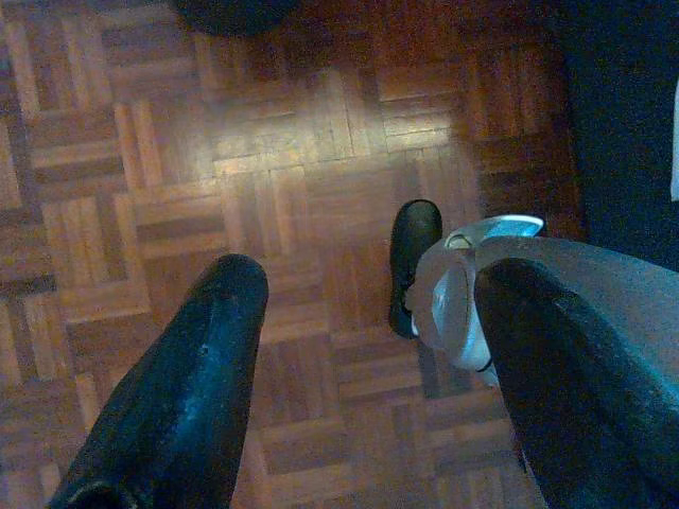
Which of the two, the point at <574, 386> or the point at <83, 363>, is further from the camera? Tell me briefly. Looks like the point at <83, 363>.
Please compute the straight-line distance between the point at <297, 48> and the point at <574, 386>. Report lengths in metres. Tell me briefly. 0.636 metres
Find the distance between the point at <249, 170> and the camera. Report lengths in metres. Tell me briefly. About 0.618 metres.
